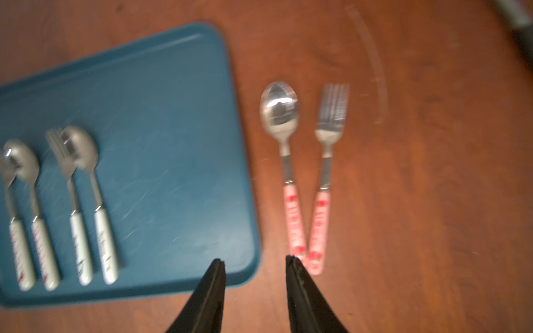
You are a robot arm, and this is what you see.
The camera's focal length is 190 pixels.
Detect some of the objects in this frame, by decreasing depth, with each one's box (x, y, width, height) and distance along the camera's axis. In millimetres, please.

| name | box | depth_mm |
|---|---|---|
| fork with white handle | [46, 129, 48, 157] | 227 |
| spoon with white handle | [62, 126, 56, 158] | 226 |
| blue tray | [0, 23, 260, 284] | 218 |
| fork with white handle | [307, 84, 42, 191] | 193 |
| spoon with white handle | [260, 82, 47, 184] | 191 |

